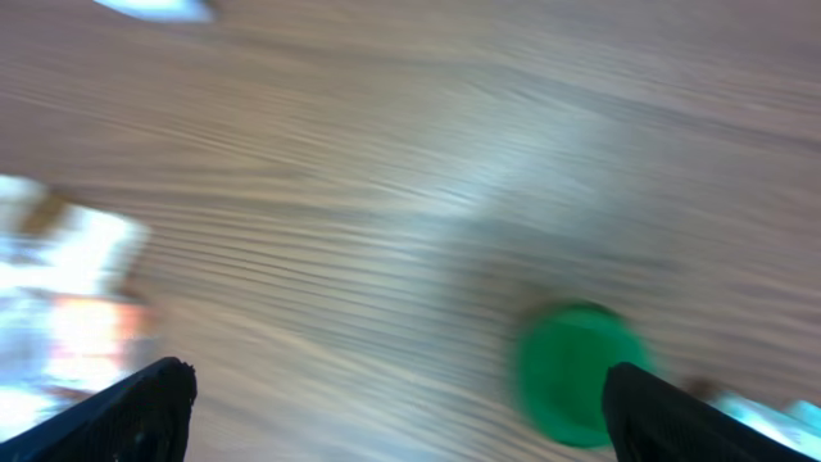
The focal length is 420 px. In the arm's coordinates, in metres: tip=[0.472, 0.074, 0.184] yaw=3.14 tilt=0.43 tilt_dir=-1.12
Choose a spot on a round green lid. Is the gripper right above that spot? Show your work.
Round green lid: at (580, 340)
Where the gripper would land: (464, 268)
Offset right in the picture ≈ 0.059 m
Offset up in the picture ≈ -0.021 m
Picture right, in the arm's axes = (cos(yaw), sin(yaw)) = (cos(3.14), sin(3.14)) = (-1.000, 0.002)
Picture up, in the arm's axes = (-sin(yaw), cos(yaw)) = (-0.002, -1.000)
Move = offset right × picture right + offset up × picture up = 0.059 × (-1.000, 0.002) + (-0.021) × (-0.002, -1.000) = (-0.059, 0.021) m
New position = tip + move = (0.472, 0.074) + (-0.059, 0.021) = (0.413, 0.095) m
Distance to move = √((-0.059)² + 0.021²) = 0.063 m
Lined up (within 0.02 m)? 0.063 ≥ 0.02, so no
